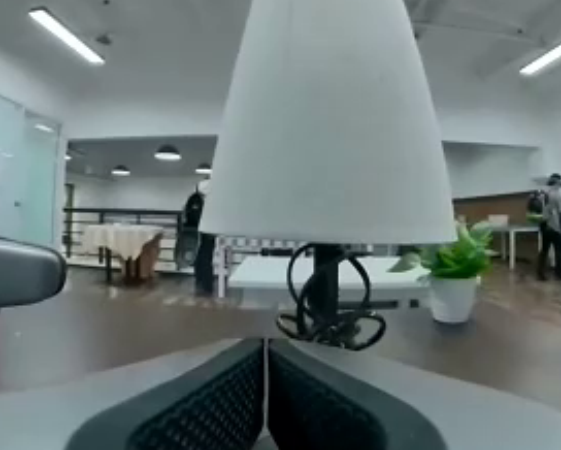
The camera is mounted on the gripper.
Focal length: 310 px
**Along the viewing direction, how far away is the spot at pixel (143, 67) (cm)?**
397.7 centimetres

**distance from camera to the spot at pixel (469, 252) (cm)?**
57.7 centimetres

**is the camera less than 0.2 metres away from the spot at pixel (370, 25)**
yes

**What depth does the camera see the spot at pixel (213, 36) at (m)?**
3.824 metres

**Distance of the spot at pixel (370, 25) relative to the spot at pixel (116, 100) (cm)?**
491.7 centimetres

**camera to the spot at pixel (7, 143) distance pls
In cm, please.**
307.8 centimetres

